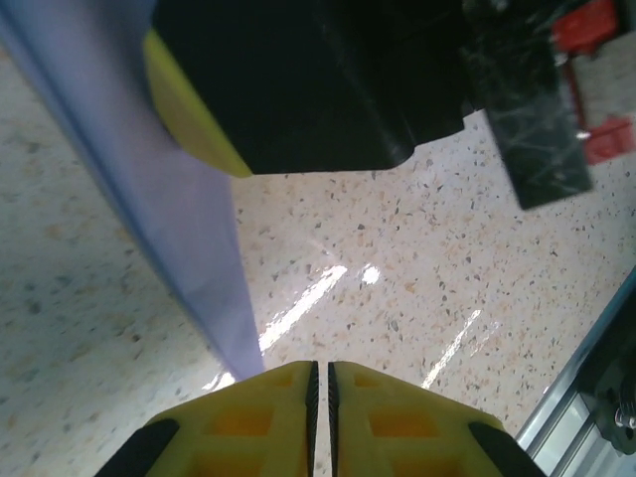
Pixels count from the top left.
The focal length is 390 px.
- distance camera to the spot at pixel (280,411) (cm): 6.6
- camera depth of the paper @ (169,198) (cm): 11.7
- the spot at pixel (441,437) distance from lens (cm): 5.9
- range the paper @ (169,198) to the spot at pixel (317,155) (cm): 5.9
